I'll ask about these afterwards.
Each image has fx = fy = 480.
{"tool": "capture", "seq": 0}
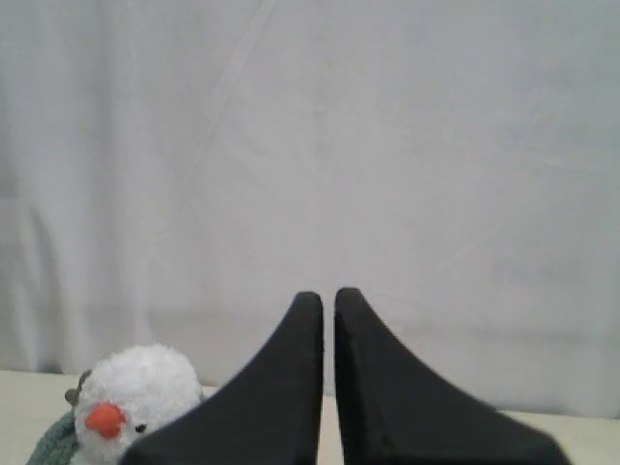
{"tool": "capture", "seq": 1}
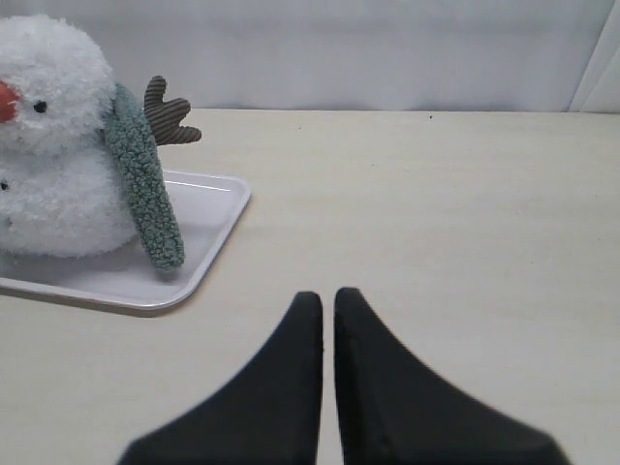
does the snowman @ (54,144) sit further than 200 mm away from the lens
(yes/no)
Yes
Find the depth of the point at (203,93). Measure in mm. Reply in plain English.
That's 697 mm.
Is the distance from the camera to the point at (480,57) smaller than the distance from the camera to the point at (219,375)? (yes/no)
No
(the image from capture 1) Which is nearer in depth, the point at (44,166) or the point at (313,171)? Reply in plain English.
The nearer one is the point at (44,166).
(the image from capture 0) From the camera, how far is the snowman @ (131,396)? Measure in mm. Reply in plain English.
That's 400 mm.
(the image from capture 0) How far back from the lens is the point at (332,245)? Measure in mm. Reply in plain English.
Maybe 721 mm.
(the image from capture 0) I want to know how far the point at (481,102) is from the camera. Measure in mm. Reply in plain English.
663 mm.
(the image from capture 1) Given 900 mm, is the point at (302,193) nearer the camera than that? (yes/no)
Yes
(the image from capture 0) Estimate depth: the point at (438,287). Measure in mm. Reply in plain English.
Estimated at 708 mm.
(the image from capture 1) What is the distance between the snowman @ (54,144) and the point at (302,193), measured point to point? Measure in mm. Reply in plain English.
Best guess: 242 mm.
